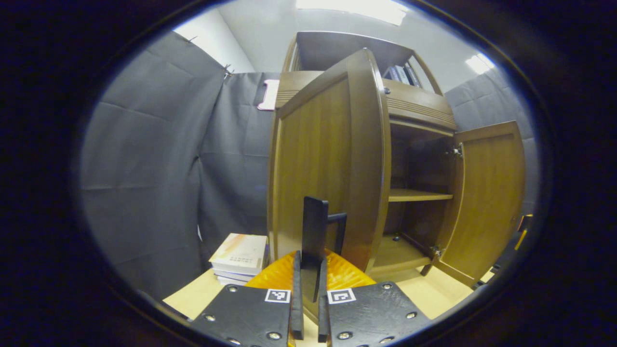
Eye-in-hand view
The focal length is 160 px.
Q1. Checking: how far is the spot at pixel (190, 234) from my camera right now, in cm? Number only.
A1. 66.5

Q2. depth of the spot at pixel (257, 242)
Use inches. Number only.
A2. 24.0

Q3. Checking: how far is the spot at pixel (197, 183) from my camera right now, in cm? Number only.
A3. 80.3

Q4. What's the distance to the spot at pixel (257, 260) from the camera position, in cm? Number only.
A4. 44.3

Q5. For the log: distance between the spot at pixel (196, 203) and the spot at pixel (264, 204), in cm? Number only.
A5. 46.8

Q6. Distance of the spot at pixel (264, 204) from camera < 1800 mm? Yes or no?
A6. yes

